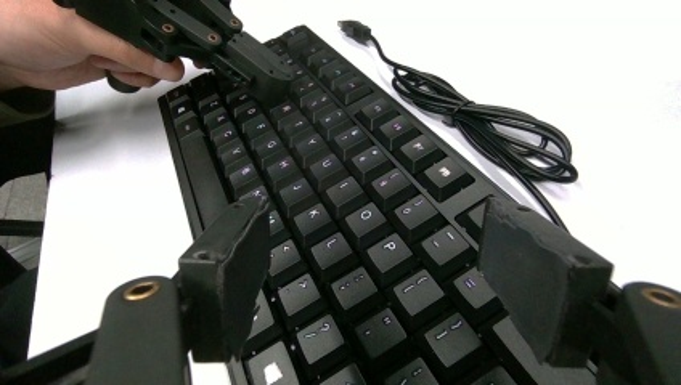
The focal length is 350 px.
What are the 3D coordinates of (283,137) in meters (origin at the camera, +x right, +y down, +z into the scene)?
(-0.032, -0.032, 0.200)

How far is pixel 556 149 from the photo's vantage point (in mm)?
172

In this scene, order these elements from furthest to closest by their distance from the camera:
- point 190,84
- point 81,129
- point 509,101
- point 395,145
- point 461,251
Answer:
point 81,129 > point 190,84 > point 509,101 > point 395,145 > point 461,251

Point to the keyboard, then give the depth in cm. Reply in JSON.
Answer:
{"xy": [322, 185], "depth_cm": 16.8}

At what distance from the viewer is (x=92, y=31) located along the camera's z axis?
0.646 ft

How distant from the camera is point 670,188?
0.489 ft

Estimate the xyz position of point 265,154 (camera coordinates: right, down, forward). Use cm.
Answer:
(-4.0, -2.0, 18.8)

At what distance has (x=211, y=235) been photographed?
7.4cm

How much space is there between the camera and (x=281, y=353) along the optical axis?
123mm

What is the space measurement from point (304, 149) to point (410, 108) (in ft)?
0.253

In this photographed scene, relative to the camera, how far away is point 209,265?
6.4 centimetres

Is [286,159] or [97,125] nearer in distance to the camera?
[286,159]

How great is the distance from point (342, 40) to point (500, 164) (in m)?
0.178

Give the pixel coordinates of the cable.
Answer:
[490,127]

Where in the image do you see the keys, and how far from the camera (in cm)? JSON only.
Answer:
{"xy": [365, 223], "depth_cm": 14.7}

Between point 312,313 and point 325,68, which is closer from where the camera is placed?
point 312,313

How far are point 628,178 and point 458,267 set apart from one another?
0.097 m

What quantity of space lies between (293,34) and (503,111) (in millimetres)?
168

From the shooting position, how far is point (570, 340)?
0.217 feet

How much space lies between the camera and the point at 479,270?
101mm
